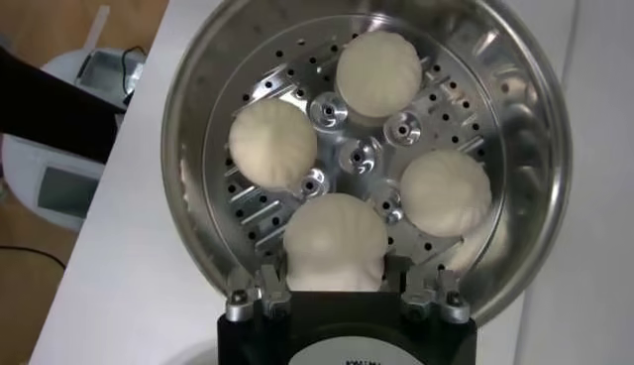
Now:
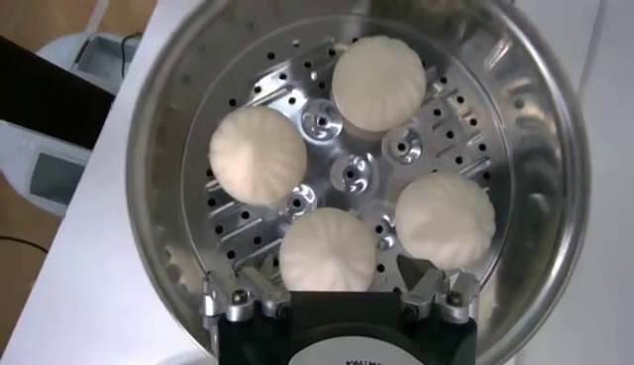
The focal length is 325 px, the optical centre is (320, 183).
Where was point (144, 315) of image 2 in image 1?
[165, 307]
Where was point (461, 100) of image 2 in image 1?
[453, 86]
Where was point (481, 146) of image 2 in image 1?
[475, 126]
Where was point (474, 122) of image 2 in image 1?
[466, 105]
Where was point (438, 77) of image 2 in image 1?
[431, 66]
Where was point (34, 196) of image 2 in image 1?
[42, 210]
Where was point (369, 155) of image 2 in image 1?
[373, 138]
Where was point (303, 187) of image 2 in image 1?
[314, 171]
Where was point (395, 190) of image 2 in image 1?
[399, 170]
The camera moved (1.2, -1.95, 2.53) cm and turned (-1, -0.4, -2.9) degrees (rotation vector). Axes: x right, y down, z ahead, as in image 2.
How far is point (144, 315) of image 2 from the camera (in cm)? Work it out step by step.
Same point in image 1: (165, 307)
Lens distortion: small
With the camera's turn undone = (165, 307) rotated by (1, 0.4, 2.9) degrees = (163, 292)
Parallax in y = 292 - 315 = -23 px
Pixels from centre = 292 - 183 = 109 px
Depth = (focal length × move down - pixels from centre × move ahead) / parallax = (325 × (-1.95) - 109 × 2.53) / (-23) = (-633.75 - 275.77) / (-23) = -909.52 / (-23) = 39.5 cm
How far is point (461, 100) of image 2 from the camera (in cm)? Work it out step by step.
Same point in image 1: (453, 86)
Lens distortion: small
With the camera's turn undone = (453, 86) rotated by (1, 0.4, 2.9) degrees = (461, 86)
Parallax in y = 86 - 100 = -14 px
Pixels from centre = 86 - 183 = -97 px
Depth = (focal length × move down - pixels from centre × move ahead) / parallax = (325 × (-1.95) - (-97) × 2.53) / (-14) = (-633.75 - (-245.41)) / (-14) = -388.34 / (-14) = 27.7 cm
